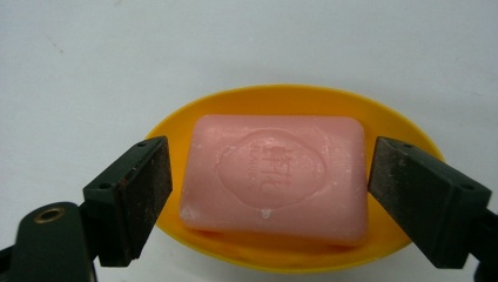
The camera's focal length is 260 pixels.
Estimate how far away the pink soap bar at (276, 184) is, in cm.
10.6
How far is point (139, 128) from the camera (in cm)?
19.3
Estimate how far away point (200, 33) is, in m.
0.211
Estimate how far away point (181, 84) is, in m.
0.198
